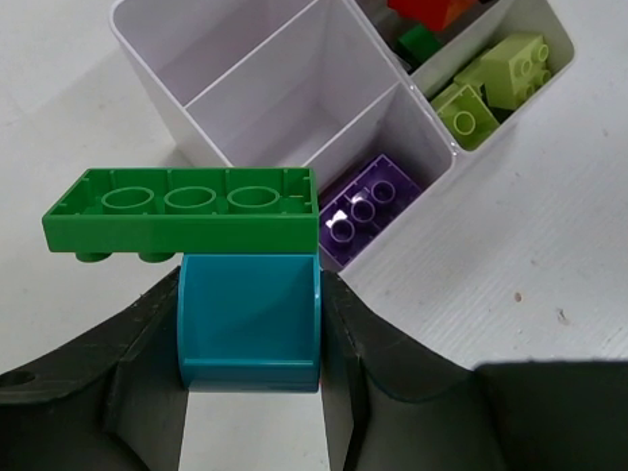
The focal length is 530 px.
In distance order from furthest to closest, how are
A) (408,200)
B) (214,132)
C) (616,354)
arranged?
(616,354), (408,200), (214,132)

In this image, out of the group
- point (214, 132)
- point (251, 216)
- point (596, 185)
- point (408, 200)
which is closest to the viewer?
point (251, 216)

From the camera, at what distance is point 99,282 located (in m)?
0.318

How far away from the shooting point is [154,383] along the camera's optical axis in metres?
0.097

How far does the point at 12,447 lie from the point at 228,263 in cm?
7.7

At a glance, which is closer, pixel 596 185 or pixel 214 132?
pixel 214 132

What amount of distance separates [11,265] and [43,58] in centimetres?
14.9

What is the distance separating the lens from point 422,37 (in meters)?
0.329

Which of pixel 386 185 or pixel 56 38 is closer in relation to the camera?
pixel 386 185

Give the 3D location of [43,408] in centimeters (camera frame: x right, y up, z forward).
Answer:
(-2.7, -1.8, 5.2)

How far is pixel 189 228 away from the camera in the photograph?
12.1cm

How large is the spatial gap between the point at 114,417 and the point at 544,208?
0.324 m

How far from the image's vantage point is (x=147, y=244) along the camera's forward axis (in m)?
0.123

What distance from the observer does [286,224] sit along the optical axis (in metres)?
0.122

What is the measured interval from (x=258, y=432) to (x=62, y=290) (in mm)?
147

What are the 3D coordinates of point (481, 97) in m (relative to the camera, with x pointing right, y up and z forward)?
(0.099, 0.082, 0.319)

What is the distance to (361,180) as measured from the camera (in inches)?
11.66

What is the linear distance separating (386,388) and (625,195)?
34.2 cm

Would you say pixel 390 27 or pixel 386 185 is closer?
pixel 386 185

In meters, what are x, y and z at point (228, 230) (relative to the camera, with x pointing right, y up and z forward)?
(-0.020, 0.001, 0.122)

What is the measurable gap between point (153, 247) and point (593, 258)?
0.299 meters

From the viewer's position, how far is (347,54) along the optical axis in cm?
27.7

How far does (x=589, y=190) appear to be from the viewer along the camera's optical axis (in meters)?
0.348
